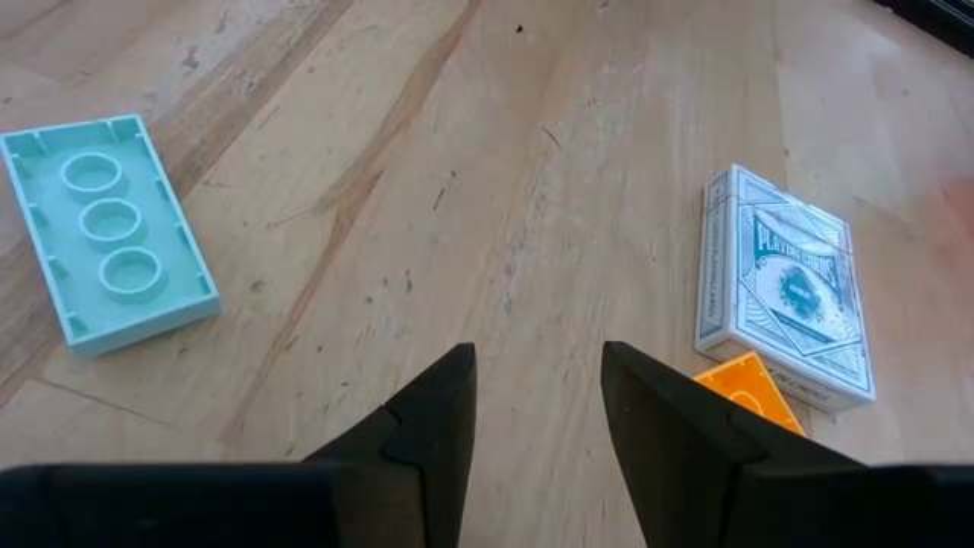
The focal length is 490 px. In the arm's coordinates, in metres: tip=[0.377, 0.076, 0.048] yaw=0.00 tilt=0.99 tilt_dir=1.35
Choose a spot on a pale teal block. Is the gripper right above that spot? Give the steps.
Pale teal block: at (127, 273)
Going straight down, the gripper lands at: (476, 422)
Offset right in the picture ≈ -0.096 m
Offset up in the picture ≈ 0.023 m
Picture right, in the arm's axes = (cos(yaw), sin(yaw)) = (cos(0.00), sin(0.00)) = (1.000, 0.000)
Picture up, in the arm's axes = (-sin(yaw), cos(yaw)) = (0.000, 1.000)
Move = offset right × picture right + offset up × picture up = -0.096 × (1.000, 0.000) + 0.023 × (0.000, 1.000) = (-0.096, 0.023) m
New position = tip + move = (0.377, 0.076) + (-0.096, 0.023) = (0.281, 0.099) m
Distance to move = √((-0.096)² + 0.023²) = 0.099 m
Lined up (within 0.02 m)? 0.099 ≥ 0.02, so no
